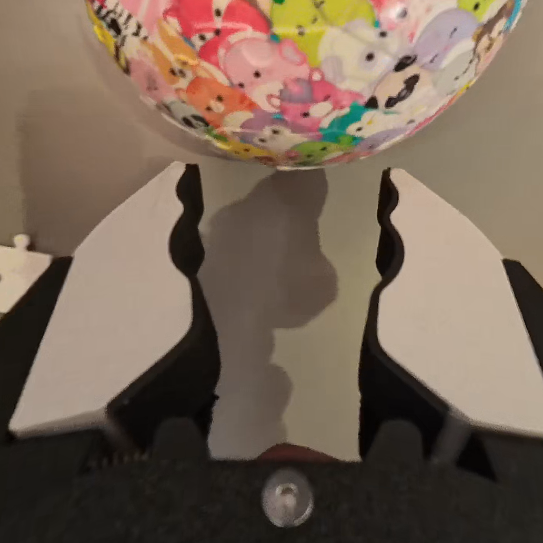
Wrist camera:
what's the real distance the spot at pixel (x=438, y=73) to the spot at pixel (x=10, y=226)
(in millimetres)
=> Around 182 millimetres.
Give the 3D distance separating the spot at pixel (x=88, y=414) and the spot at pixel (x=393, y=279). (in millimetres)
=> Looks like 57 millimetres.
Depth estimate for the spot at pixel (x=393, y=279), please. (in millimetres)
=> Roughly 86 millimetres.
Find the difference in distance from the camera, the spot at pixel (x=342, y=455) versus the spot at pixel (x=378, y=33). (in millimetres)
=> The spot at pixel (x=342, y=455) sits 127 millimetres further back.
